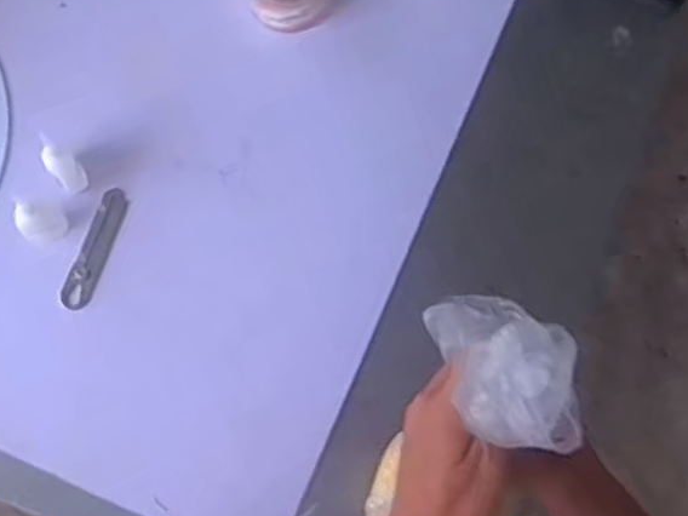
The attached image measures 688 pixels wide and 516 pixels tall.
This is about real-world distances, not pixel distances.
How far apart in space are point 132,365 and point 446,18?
49.8 centimetres

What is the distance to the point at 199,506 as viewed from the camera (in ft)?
2.611

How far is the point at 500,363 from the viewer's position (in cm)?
38.8

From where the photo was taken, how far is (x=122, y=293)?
33.31 inches

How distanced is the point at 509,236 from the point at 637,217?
78.7 cm

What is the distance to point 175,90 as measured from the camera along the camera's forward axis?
0.864 m

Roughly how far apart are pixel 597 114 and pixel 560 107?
0.138ft

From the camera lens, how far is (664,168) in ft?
5.437

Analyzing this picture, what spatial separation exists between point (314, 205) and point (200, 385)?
22.4 cm

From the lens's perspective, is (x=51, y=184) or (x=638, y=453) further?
(x=638, y=453)

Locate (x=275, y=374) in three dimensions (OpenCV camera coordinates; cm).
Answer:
(-7.2, 12.3, 86.0)

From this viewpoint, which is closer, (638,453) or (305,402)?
(305,402)

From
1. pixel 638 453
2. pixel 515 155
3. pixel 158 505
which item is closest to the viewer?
pixel 158 505

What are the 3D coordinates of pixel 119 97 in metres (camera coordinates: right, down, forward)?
(-0.237, -0.169, 0.861)

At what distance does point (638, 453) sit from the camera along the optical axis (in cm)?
160.9

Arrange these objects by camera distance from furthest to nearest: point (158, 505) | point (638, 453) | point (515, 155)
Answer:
point (638, 453) > point (515, 155) > point (158, 505)

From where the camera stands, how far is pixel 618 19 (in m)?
0.923

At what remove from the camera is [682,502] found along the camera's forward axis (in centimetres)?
159.6

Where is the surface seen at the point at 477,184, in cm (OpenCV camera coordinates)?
(13.9, -7.6, 85.9)

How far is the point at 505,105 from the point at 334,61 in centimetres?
18.7

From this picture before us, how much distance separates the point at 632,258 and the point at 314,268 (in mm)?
908

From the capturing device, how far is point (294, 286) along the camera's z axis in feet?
2.863

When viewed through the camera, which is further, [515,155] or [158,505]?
[515,155]
